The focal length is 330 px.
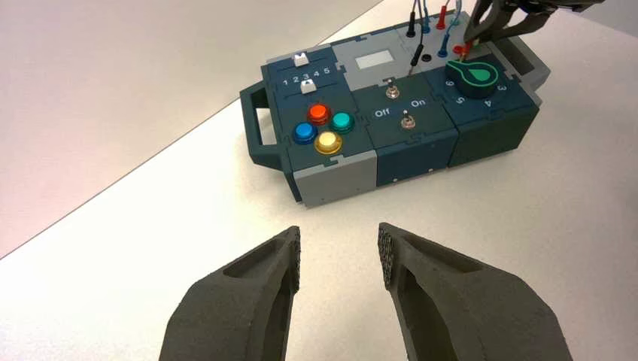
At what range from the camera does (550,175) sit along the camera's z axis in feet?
1.398

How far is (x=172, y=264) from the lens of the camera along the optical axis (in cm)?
43.3

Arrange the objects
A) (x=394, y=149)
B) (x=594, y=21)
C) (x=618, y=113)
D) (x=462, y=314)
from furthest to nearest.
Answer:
(x=594, y=21) > (x=618, y=113) > (x=394, y=149) > (x=462, y=314)

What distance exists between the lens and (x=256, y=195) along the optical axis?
47.0 cm

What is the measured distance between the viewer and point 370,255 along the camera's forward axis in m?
0.405

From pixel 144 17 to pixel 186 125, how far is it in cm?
17.6

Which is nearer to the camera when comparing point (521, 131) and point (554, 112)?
point (521, 131)

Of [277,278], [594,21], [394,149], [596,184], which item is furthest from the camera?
[594,21]

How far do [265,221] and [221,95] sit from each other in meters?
0.234

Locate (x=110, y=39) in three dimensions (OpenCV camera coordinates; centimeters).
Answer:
(-24.1, -16.7, 37.7)

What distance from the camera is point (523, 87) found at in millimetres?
394

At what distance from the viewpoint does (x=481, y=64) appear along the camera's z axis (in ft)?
1.295

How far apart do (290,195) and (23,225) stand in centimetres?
37.5

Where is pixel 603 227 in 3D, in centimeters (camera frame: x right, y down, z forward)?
(34.0, 5.4, 38.4)

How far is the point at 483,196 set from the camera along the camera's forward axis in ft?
1.391

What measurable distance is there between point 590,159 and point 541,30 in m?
0.270

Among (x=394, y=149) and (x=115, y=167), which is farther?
(x=115, y=167)

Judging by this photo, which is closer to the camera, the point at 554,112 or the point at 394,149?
the point at 394,149

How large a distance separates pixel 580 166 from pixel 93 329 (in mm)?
661

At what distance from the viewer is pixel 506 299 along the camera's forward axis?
0.241 feet

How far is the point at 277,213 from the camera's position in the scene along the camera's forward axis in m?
0.451

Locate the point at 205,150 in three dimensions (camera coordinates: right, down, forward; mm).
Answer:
(-182, -51, 525)

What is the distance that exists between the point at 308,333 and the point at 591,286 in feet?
1.038
